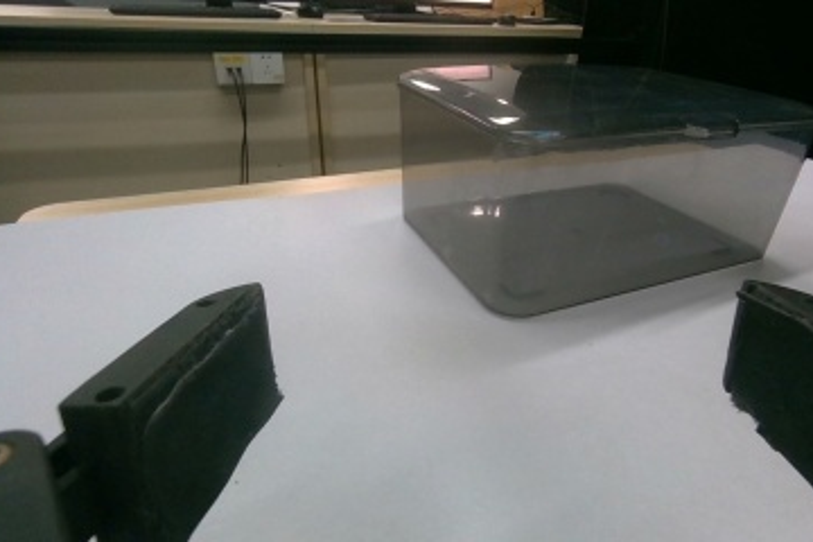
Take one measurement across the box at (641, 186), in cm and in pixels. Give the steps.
True span ≈ 25.3 cm
Opposite edges: (402, 194), (794, 182)
Apparent span = sqrt((794 - 402)^2 + (194 - 182)^2) = 392 px
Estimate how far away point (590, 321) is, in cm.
26.4
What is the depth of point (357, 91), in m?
1.479
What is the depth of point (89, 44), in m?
0.923
